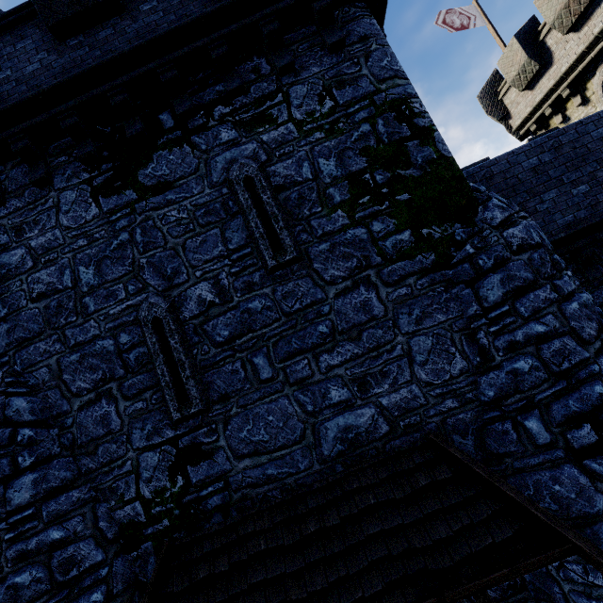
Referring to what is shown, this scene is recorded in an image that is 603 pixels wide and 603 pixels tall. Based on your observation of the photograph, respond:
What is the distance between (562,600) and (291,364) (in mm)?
4530

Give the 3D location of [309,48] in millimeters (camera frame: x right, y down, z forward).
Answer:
(149, -4700, 5602)

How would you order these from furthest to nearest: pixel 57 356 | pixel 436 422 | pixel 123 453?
pixel 57 356 > pixel 123 453 > pixel 436 422

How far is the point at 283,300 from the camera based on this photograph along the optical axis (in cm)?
499

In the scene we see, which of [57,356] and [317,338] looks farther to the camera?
[57,356]

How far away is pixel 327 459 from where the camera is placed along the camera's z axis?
4.58 metres

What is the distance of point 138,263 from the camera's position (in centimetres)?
532

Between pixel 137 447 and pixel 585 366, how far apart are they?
6.78 metres

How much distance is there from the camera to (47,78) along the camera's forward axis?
545cm

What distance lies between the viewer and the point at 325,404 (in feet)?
15.4

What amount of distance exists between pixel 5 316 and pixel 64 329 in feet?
3.96

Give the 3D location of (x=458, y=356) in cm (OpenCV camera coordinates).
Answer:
(240, 84, 461)

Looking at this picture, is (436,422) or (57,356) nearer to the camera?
(436,422)

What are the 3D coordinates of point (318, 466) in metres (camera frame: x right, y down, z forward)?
(0.26, 2.51, 4.58)

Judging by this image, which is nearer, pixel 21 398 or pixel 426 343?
pixel 426 343

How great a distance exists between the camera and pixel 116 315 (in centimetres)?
522

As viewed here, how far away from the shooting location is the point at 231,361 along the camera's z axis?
16.2 feet

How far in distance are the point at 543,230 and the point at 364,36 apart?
607 centimetres

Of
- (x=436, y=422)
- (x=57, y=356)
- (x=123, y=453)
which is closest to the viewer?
(x=436, y=422)

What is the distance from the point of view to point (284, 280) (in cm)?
503

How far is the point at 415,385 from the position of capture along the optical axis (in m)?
4.61

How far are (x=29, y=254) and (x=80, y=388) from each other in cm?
268

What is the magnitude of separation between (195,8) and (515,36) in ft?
47.1
